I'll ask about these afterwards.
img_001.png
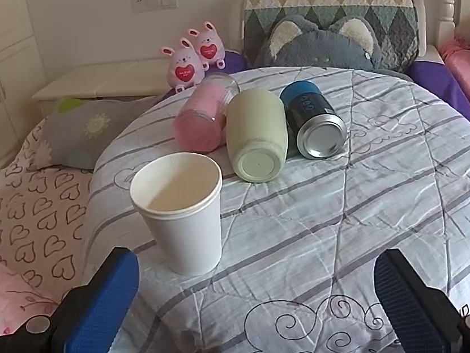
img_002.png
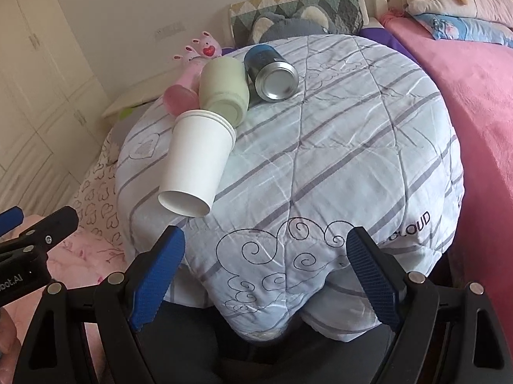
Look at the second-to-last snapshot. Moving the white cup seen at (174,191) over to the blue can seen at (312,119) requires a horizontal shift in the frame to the right.
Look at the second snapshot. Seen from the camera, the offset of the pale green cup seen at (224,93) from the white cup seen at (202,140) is 1.0 centimeters right, 6.7 centimeters up and 6.2 centimeters forward.
